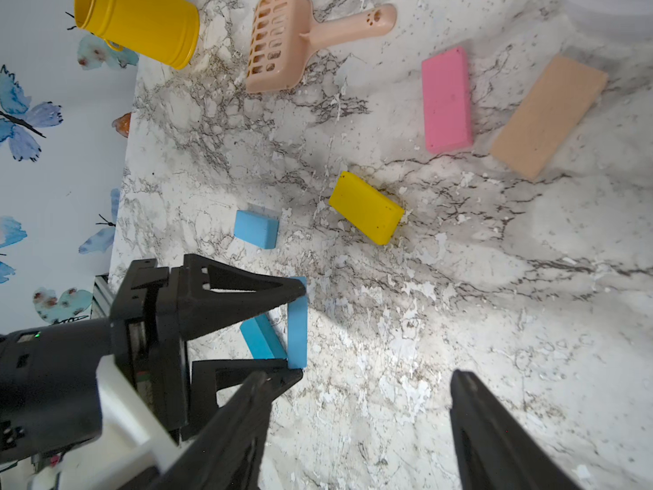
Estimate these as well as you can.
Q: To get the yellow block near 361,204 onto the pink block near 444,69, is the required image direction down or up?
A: up
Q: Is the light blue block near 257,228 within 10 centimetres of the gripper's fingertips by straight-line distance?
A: No.
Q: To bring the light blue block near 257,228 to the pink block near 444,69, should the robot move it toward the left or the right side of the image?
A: right
